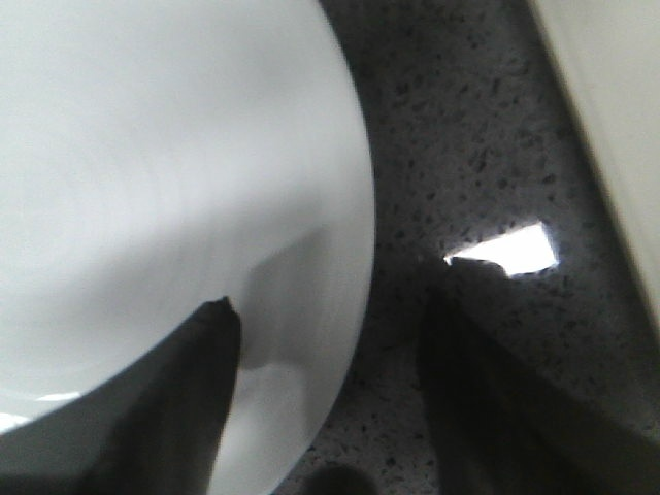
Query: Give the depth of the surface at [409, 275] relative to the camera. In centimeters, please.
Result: Around 12.1 cm.
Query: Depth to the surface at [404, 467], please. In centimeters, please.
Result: Around 12.4 cm.
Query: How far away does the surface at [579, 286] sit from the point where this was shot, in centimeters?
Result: Around 11.6 cm.
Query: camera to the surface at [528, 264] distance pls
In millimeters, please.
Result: Around 117 mm.
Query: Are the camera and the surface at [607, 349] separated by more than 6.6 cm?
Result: Yes.
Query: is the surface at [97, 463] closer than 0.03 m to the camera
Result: No.
